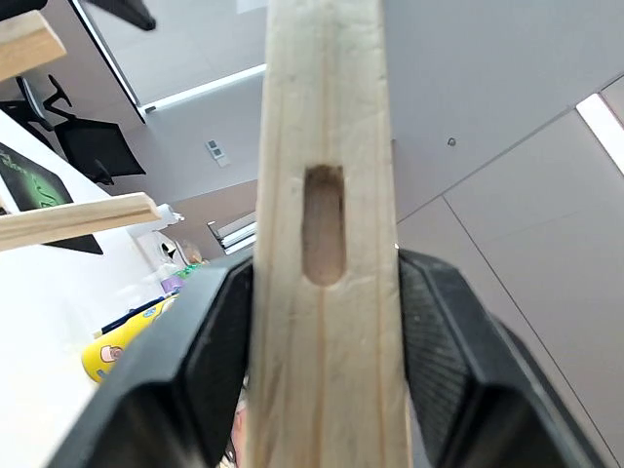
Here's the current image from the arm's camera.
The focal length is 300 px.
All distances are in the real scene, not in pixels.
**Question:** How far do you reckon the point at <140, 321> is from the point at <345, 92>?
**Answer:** 55.0cm

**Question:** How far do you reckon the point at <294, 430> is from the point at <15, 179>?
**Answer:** 79.4cm

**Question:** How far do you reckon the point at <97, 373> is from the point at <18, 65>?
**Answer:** 47.3cm

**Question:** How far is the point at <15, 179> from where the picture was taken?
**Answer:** 57.4cm

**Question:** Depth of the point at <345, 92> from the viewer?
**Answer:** 8.8cm

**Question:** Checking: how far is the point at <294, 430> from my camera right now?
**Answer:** 6.9cm

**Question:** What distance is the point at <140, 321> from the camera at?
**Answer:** 50.9cm

